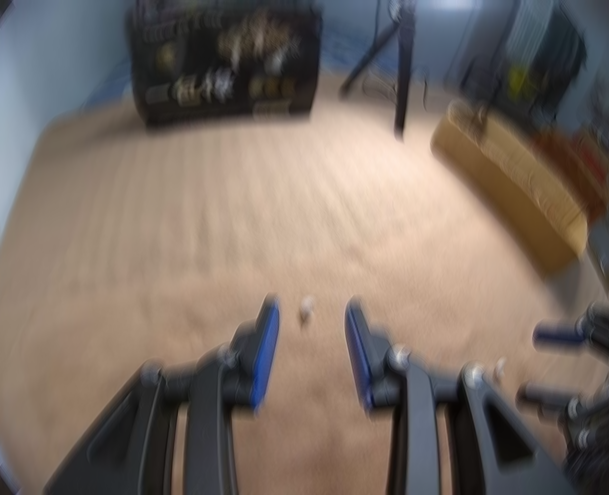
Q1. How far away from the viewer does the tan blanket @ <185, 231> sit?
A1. 196 millimeters

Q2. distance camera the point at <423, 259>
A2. 206 millimeters

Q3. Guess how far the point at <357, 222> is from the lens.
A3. 220 millimeters

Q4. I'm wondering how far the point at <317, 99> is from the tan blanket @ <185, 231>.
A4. 288 millimeters

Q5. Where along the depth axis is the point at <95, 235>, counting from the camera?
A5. 179 millimeters

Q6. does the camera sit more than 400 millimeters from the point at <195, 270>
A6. No

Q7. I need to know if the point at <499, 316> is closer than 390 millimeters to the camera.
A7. Yes

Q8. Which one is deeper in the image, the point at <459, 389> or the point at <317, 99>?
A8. The point at <317, 99>

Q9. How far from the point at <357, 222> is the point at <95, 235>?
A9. 245 millimeters

